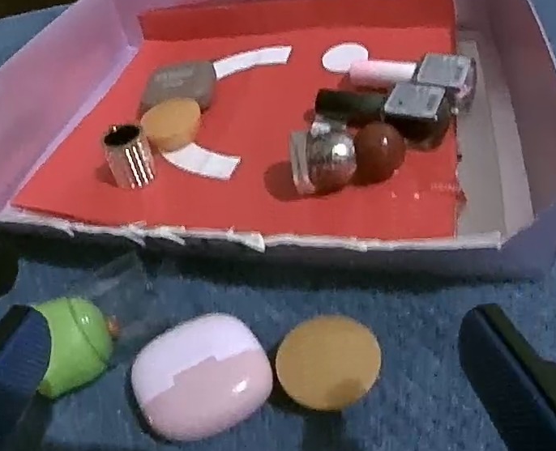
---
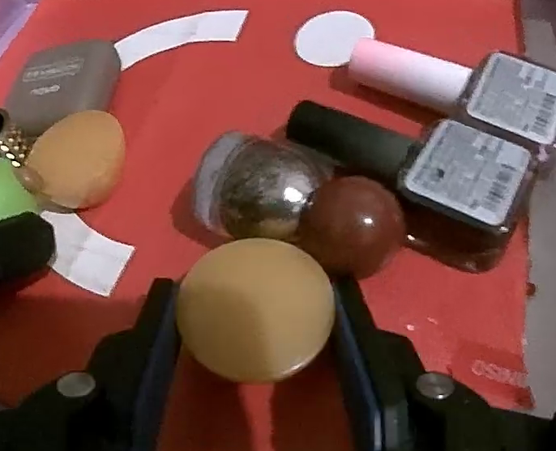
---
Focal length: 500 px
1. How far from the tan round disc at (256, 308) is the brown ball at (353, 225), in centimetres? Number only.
3.1
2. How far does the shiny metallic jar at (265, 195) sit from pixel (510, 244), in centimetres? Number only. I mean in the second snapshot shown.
7.2
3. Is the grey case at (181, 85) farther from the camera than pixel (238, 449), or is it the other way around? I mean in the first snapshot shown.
grey case at (181, 85)
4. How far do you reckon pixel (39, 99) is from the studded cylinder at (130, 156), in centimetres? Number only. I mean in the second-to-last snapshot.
11.2
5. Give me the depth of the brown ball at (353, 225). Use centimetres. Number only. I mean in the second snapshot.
12.0
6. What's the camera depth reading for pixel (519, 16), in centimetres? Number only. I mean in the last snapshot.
17.4
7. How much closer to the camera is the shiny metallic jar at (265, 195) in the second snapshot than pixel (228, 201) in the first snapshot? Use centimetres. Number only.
12.9
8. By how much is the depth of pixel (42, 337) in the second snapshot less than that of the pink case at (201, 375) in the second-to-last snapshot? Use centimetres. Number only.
2.7
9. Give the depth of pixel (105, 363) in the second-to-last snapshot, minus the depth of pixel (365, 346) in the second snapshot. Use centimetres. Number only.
10.4
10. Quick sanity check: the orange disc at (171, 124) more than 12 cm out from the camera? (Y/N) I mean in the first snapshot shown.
Y.
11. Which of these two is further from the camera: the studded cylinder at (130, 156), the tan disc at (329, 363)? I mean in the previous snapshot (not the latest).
studded cylinder
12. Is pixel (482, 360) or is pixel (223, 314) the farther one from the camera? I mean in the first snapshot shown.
pixel (223, 314)
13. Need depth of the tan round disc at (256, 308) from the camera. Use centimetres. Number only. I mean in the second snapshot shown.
11.4
